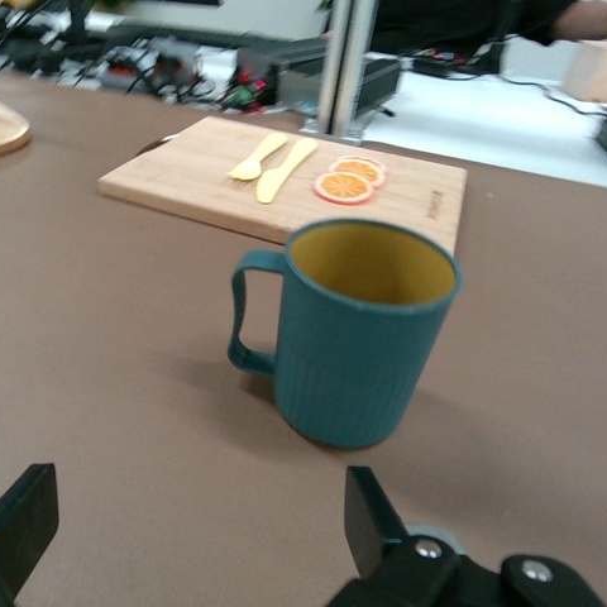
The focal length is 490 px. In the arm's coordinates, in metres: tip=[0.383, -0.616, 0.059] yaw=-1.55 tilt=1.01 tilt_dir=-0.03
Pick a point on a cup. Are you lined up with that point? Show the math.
Cup: pixel (372, 287)
Where the gripper would land if it went straight down: (197, 581)
Gap right in the picture ≈ 0.092 m
Gap up in the picture ≈ 0.134 m
Picture right, in the arm's axes = (cos(yaw), sin(yaw)) = (cos(-1.55), sin(-1.55)) = (0.021, -1.000)
Picture up, in the arm's axes = (-sin(yaw), cos(yaw)) = (1.000, 0.021)
Move = gap right × picture right + gap up × picture up = 0.092 × (0.021, -1.000) + 0.134 × (1.000, 0.021) = (0.136, -0.089) m
Goal = tip + move = (0.383, -0.616) + (0.136, -0.089) = (0.519, -0.705) m
Distance to move = √(0.136² + (-0.089)²) = 0.163 m
Lined up (within 0.02 m)? 0.163 ≥ 0.02, so no
